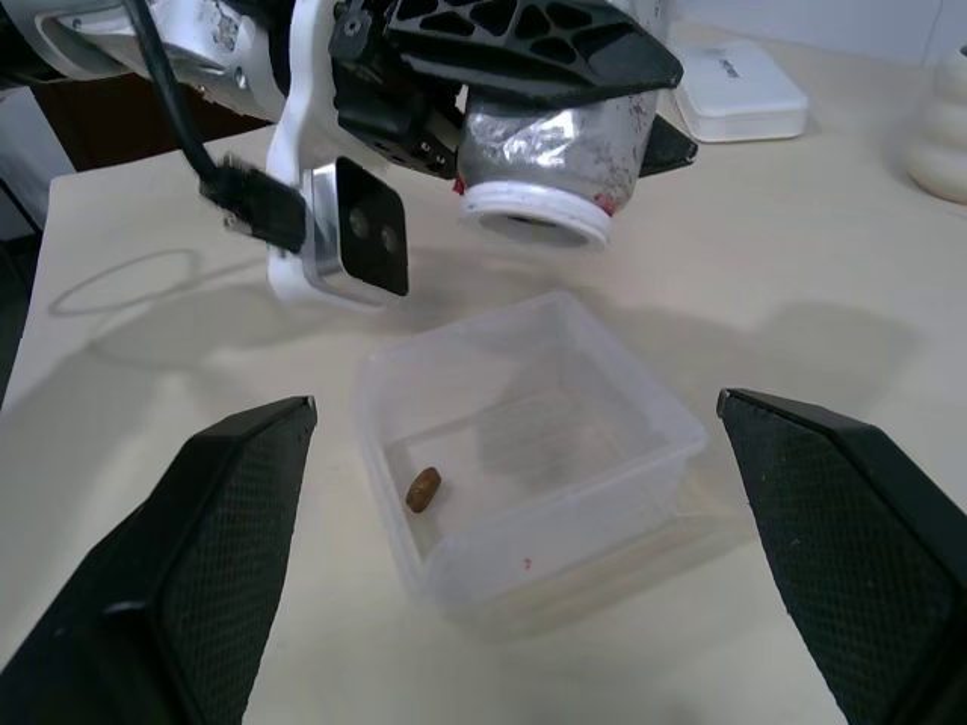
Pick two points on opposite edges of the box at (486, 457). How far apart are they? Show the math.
Physical size: about 12.1 cm
Edges: (376, 496), (670, 394)
Size in the image = sqrt((670 - 376)^2 + (496 - 394)^2) = 311 px
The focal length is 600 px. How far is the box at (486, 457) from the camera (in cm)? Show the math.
Distance from the camera = focal length * physical size / size in the image = 600 * 12.1 / 311 = 23.3 cm
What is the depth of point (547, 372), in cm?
29.7
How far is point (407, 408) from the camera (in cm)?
29.2
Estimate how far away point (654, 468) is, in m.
0.209
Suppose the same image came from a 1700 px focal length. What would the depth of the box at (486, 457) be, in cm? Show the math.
Distance from the camera = focal length * physical size / size in the image = 1700 * 12.1 / 311 = 66.1 cm
